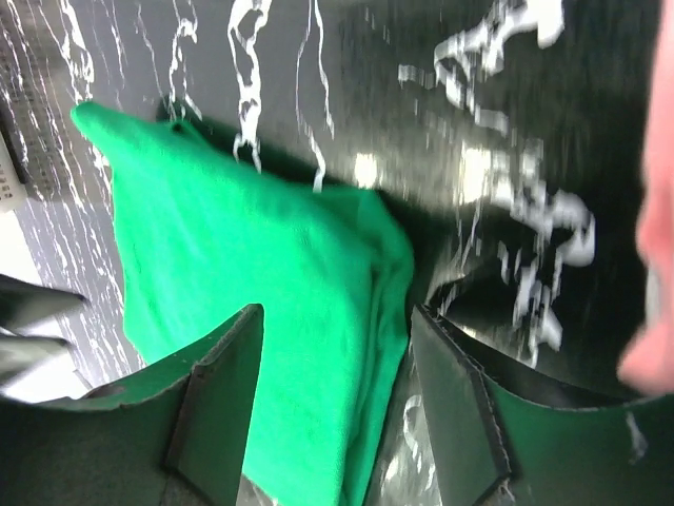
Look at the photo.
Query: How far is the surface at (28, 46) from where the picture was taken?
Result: 36.2 centimeters.
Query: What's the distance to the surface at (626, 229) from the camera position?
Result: 10.2 centimeters.
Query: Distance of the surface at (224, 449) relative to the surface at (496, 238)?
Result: 9.6 centimeters.
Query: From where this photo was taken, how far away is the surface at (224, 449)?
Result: 9.9 centimeters.
